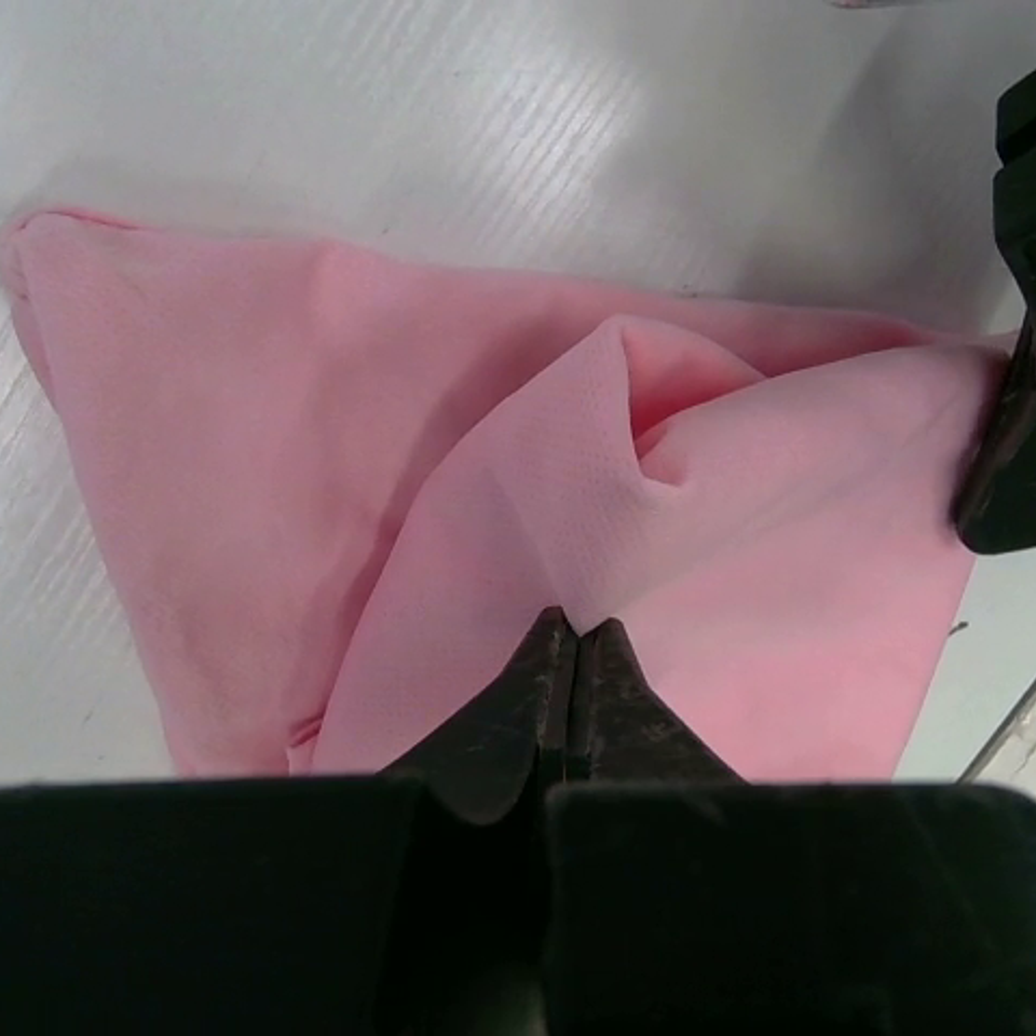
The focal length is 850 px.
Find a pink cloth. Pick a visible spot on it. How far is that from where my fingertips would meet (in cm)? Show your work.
Where the fingertips would meet: pixel (587, 622), depth ≈ 14.9 cm
Pink cloth: pixel (352, 458), depth ≈ 17.5 cm
Ahead = object depth - fingertip depth = 17.5 - 14.9 = 2.6 cm
Right of the fingertips ≈ -5.0 cm
Down from the fingertips ≈ -3.1 cm
Distance = sqrt(ahead^2 + right^2 + down^2) = sqrt(2.6^2 + (-5.0)^2 + (-3.1)^2) = 6.4 cm
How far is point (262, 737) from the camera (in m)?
0.19
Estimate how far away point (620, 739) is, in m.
0.09
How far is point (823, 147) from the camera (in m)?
0.20
